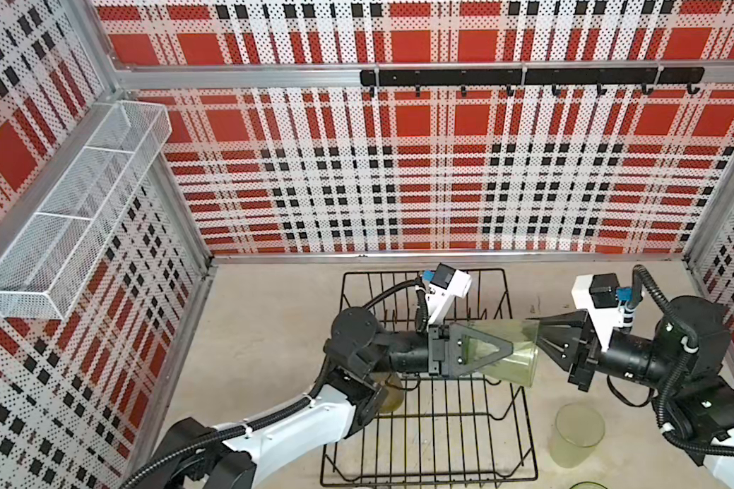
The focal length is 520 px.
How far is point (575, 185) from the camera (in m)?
1.146
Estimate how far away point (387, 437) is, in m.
0.923
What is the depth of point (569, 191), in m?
1.163
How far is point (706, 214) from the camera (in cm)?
117.6
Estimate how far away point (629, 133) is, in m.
1.038
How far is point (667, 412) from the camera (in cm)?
56.9
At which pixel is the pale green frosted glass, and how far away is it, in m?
(571, 444), 0.829 m
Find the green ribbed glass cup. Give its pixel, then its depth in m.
(525, 335), 0.682 m
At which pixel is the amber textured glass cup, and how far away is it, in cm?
(392, 400), 94.1 cm
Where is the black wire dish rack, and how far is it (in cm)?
(474, 429), 92.9 cm
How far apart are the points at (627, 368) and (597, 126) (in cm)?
60.3
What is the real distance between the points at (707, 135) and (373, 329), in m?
0.849
